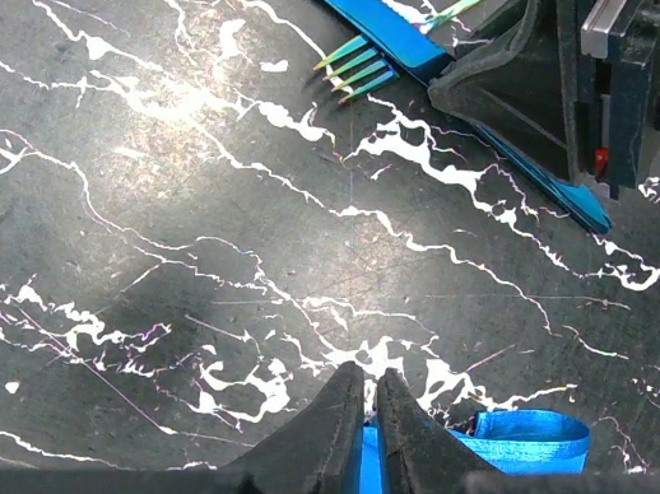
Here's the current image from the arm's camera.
Q1. Should you shift left or right to be lined up with the cloth at pixel (538, 448)? Reply in plain English.
A1. Looks like right.

Q2. fingertips to the cloth at pixel (538, 448), forward component along the gripper's axis only? Reply in plain English.
A2. 1.3 inches.

